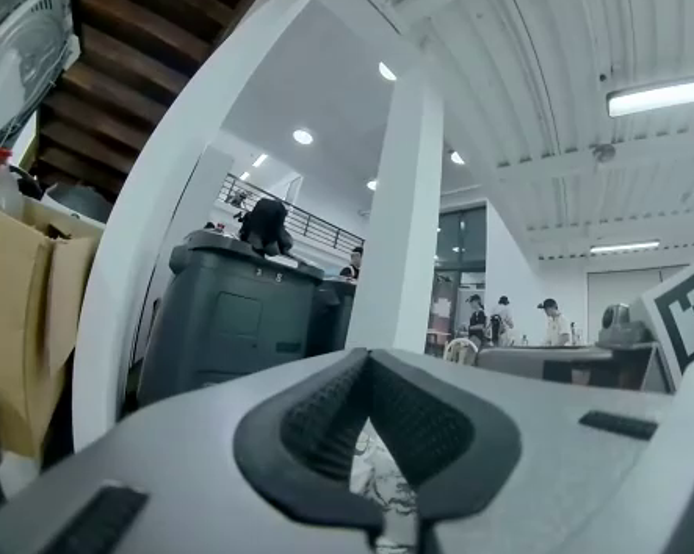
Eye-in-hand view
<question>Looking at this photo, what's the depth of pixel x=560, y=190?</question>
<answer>Roughly 214.7 cm from the viewpoint.</answer>
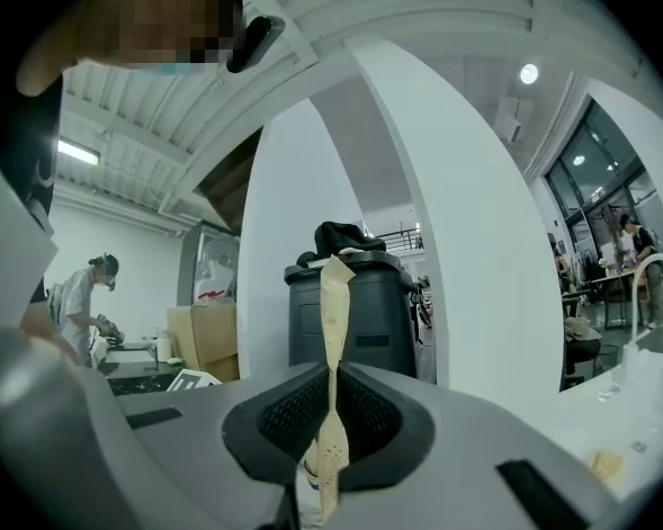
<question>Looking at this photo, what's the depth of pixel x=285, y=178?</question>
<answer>Roughly 118.9 cm from the viewpoint.</answer>
